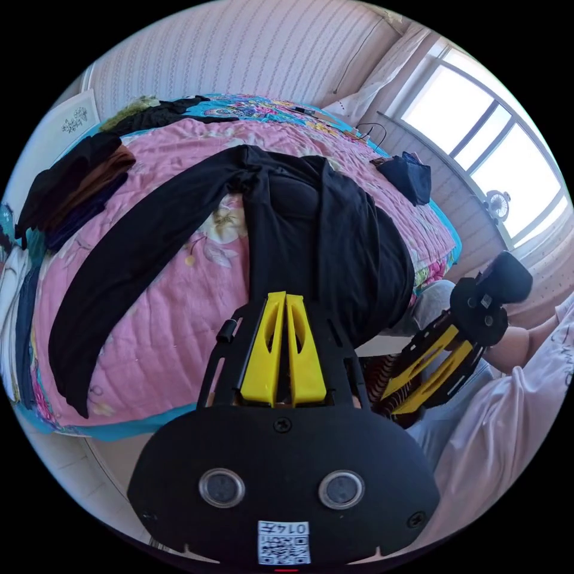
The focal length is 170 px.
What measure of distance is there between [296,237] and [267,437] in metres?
0.23

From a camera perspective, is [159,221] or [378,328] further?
[378,328]

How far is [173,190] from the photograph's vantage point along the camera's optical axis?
0.20m

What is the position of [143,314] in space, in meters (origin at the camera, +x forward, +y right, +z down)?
(0.145, -0.162, 0.023)

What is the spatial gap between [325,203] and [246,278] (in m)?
0.19

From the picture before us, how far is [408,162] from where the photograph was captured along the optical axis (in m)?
0.47

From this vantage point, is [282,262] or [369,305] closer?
[282,262]

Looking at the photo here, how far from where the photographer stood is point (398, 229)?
361mm

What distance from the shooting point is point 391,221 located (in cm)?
32.0

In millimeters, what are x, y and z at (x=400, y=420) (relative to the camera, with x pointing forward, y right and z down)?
(230, 221, 252)

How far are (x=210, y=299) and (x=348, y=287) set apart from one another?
0.19m

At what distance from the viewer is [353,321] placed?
0.24 metres

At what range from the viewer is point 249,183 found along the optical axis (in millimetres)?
242

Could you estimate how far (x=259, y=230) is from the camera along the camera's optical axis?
0.22 metres

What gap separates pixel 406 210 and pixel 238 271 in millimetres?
585

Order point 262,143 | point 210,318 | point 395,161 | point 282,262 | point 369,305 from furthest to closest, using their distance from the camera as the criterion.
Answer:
point 395,161 → point 262,143 → point 369,305 → point 282,262 → point 210,318

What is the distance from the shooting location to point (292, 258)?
221mm

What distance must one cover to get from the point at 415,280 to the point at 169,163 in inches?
24.19

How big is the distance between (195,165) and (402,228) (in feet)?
1.69

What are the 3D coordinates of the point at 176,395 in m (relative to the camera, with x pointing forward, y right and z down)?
(0.140, -0.124, 0.113)

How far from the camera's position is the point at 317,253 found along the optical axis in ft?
0.76

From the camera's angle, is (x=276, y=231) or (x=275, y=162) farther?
(x=275, y=162)

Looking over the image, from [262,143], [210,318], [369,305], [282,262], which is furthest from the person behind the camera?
[262,143]
